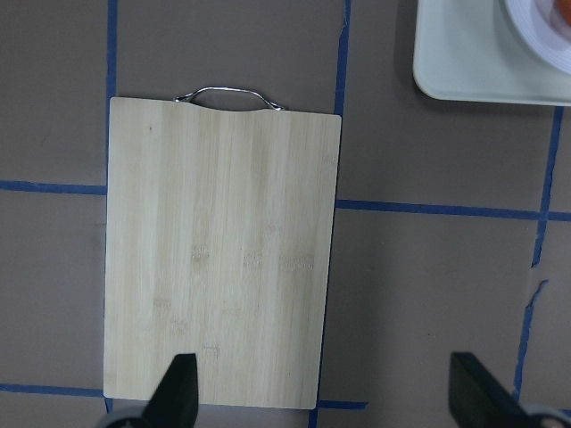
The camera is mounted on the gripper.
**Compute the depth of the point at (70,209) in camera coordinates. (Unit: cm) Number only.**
44.9

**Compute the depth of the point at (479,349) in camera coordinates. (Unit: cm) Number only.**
47.9

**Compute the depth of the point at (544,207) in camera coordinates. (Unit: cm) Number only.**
45.8

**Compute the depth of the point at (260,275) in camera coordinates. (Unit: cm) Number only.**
45.3

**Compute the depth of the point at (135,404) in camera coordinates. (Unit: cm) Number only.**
47.9

